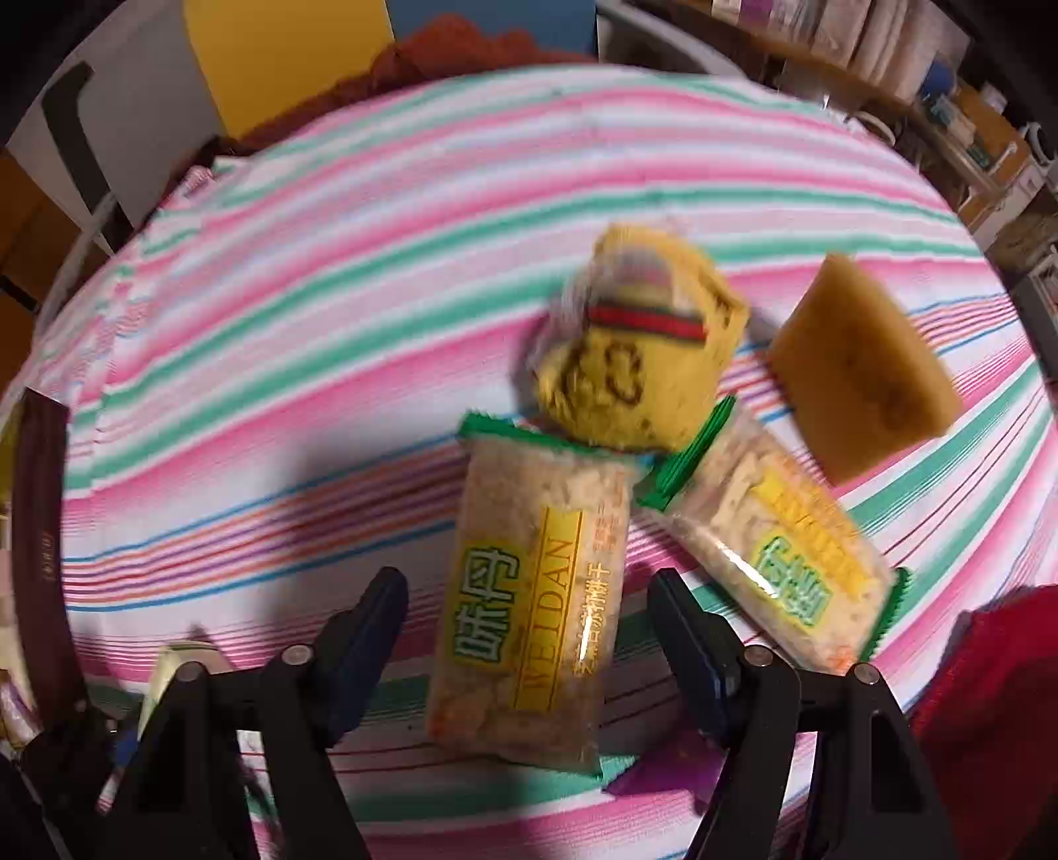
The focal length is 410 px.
width of the snack packet at (527, 628) in scene:
0.048m
